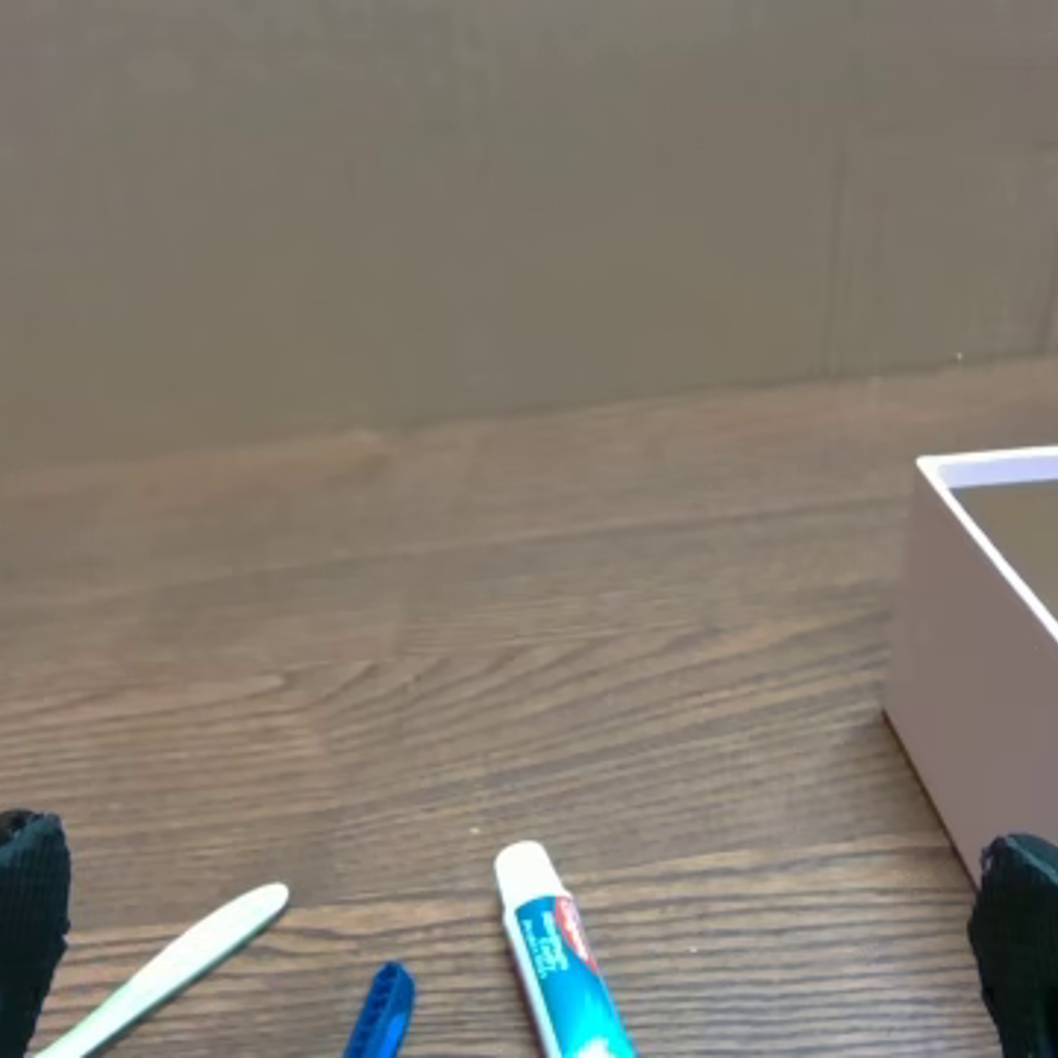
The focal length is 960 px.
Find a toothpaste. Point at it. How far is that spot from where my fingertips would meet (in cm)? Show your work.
Where the fingertips would meet: pixel (507, 870), depth: about 9.5 cm
Toothpaste: pixel (568, 1000), depth: about 23.9 cm
Forward = object depth - fingertip depth = 23.9 - 9.5 = 14.4 cm
Right of the fingertips: about 1.4 cm
Down from the fingertips: about 8.4 cm
Total distance = sqrt(forward^2 + right^2 + down^2) = sqrt(14.4^2 + 1.4^2 + 8.4^2) = 16.7 cm
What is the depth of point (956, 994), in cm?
25.3
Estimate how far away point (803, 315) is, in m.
0.595
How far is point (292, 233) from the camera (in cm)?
54.7
